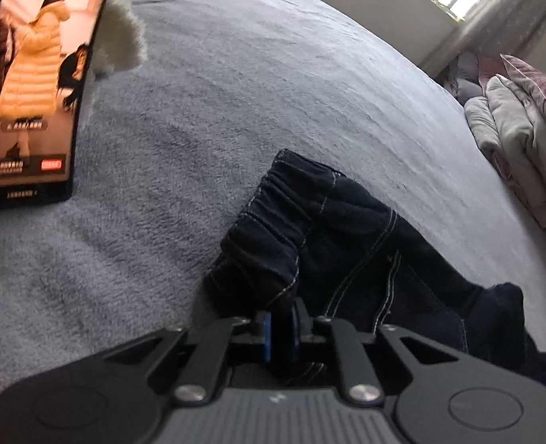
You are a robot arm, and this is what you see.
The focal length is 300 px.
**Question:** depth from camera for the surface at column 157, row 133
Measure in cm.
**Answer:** Somewhere near 21.0 centimetres.

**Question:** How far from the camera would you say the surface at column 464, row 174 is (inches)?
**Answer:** About 21.2 inches from the camera.

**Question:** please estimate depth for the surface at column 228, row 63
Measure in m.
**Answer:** It's roughly 0.322 metres from the lens.

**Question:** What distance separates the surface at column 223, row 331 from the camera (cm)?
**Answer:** Its depth is about 8.9 centimetres.

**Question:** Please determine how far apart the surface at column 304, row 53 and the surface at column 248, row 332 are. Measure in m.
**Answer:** Just about 0.510 metres.

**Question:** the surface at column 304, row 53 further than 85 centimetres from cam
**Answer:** no

